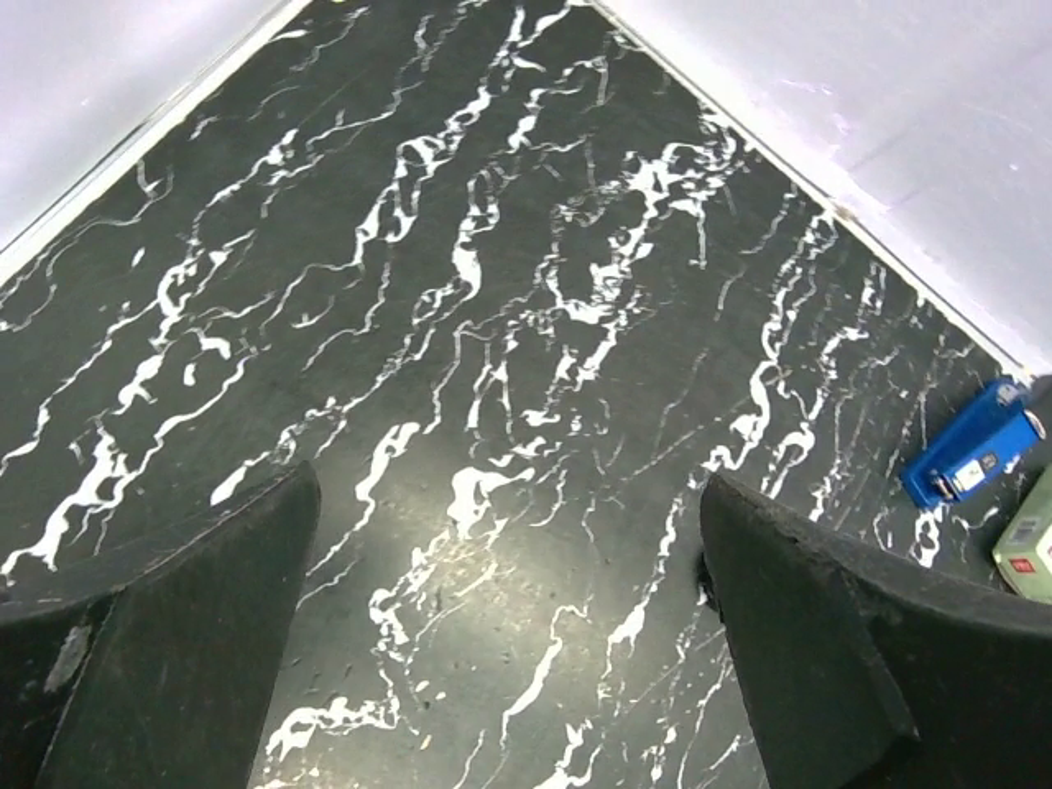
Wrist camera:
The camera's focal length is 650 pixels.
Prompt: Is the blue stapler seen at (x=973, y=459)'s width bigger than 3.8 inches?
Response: no

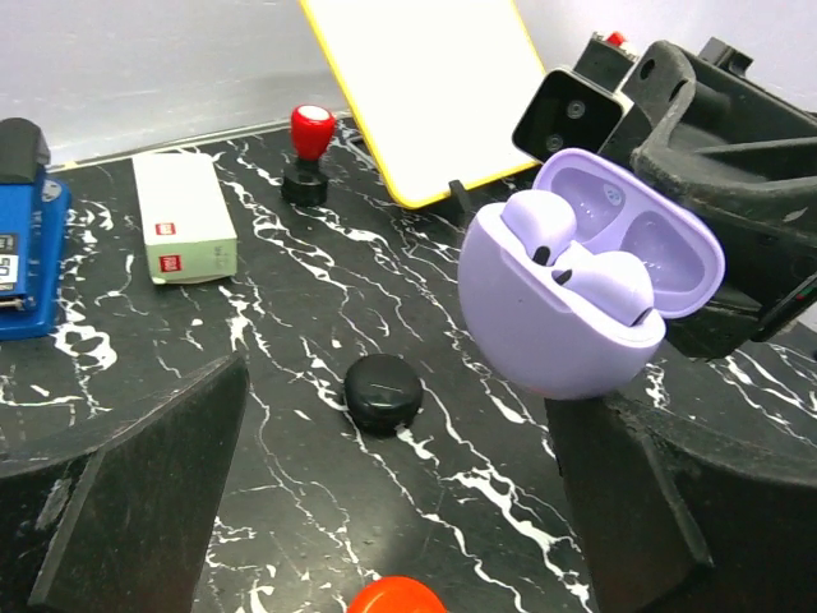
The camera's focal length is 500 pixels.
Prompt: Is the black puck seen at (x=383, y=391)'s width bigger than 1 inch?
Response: yes

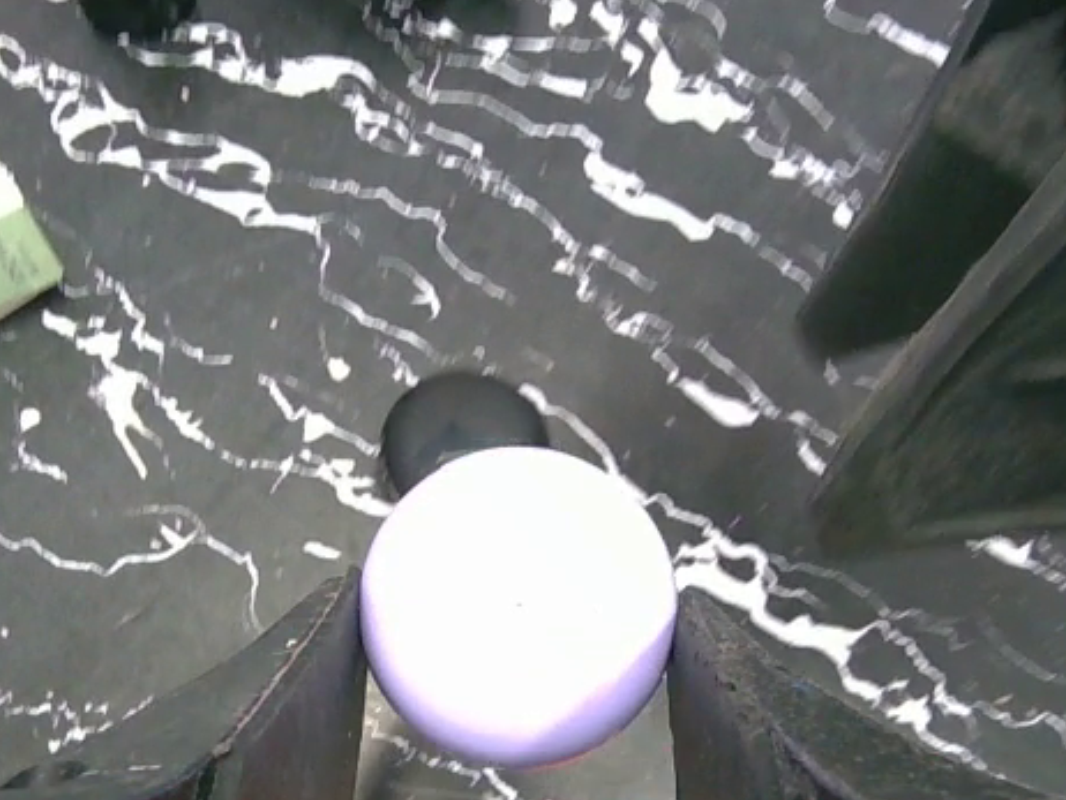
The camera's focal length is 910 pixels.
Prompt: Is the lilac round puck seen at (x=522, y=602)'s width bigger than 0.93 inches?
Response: yes

